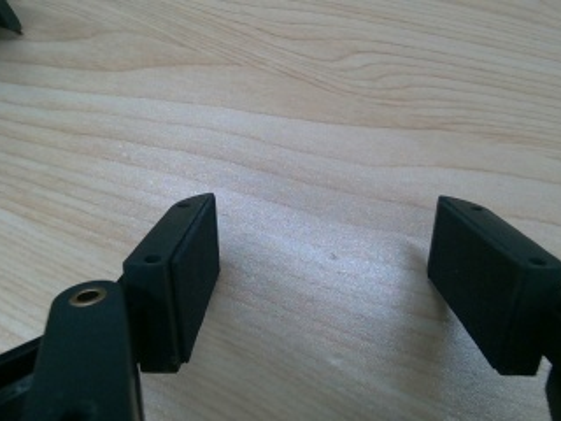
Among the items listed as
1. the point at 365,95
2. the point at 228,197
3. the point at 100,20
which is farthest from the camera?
the point at 100,20

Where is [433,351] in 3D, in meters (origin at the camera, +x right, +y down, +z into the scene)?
(0.040, 0.037, 0.097)

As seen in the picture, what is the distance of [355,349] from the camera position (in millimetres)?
98

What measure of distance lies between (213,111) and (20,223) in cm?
7.0

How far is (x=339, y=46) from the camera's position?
0.505 feet

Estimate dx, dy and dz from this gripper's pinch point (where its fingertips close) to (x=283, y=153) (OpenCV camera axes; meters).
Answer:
(-0.012, -0.026, 0.016)

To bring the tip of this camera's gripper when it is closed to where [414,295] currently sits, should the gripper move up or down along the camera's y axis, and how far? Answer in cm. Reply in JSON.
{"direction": "down", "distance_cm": 1.7}

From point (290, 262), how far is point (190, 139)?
0.184ft

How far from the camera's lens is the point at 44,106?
14.0 cm

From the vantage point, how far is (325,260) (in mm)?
110

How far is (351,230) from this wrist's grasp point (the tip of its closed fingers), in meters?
0.009

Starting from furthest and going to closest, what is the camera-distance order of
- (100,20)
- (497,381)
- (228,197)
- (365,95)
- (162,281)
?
(100,20) > (365,95) > (228,197) > (497,381) > (162,281)

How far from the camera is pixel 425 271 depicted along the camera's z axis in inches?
4.24

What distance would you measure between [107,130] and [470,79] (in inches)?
5.35

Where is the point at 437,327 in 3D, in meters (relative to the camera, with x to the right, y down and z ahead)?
(0.042, 0.031, 0.100)

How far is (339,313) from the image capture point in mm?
102

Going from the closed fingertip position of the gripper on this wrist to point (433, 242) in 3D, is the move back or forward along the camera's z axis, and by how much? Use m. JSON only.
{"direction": "back", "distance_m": 0.020}

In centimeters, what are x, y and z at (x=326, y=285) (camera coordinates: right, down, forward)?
(1.3, 2.1, 10.6)

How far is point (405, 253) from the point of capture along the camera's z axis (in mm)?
110

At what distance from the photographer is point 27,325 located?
103 millimetres

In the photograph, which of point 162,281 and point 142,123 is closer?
point 162,281

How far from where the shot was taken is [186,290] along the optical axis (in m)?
0.071

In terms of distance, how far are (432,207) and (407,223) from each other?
0.010 metres

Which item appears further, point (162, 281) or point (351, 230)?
point (351, 230)

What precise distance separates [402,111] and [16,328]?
137 millimetres

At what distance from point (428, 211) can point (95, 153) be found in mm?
110

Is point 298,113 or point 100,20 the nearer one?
point 298,113
